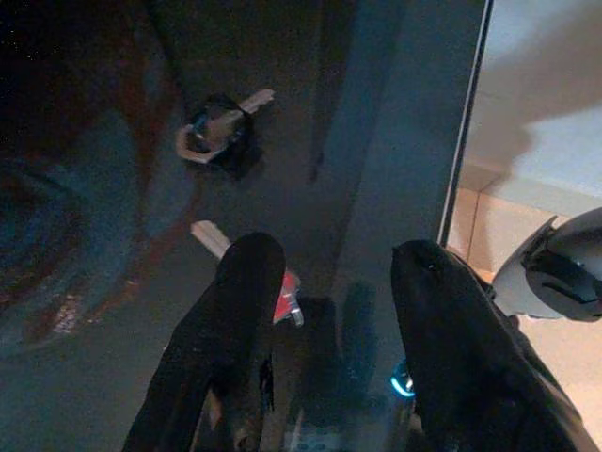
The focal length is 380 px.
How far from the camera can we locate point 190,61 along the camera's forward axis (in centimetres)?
18.5

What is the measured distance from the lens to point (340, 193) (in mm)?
167

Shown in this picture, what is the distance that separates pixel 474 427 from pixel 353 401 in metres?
0.09

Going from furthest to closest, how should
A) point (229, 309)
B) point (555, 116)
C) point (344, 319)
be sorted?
point (555, 116), point (344, 319), point (229, 309)

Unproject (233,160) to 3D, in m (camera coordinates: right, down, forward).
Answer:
(-0.031, -0.029, 0.170)

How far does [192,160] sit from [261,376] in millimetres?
125

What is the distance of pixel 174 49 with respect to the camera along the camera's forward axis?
18.7 centimetres

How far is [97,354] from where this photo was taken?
152mm

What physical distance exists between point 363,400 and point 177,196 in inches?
4.46

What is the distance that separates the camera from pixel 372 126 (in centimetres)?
17.6

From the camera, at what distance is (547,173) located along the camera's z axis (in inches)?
29.44

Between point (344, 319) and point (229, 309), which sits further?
point (344, 319)

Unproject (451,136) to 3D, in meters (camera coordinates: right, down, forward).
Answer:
(0.068, -0.041, 0.176)

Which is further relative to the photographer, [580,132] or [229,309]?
[580,132]

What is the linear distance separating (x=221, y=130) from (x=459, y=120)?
0.359ft

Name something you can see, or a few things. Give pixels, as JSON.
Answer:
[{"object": "red-tagged key", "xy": [281, 298]}]

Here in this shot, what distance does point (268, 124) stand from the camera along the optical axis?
17.4cm

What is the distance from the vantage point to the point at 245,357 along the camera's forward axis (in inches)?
2.51
